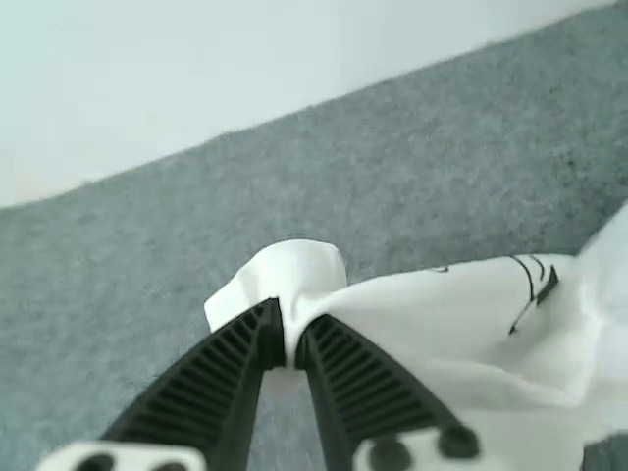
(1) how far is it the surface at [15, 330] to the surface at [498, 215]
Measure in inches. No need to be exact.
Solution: 19 inches.
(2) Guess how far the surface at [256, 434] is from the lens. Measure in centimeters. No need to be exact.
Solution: 34 centimeters.
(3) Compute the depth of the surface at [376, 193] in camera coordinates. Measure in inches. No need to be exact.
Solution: 17 inches.
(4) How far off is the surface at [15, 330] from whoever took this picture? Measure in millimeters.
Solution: 453 millimeters.
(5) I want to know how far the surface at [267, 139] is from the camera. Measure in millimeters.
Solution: 510 millimeters.
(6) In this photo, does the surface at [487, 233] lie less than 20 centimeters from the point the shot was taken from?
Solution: No.
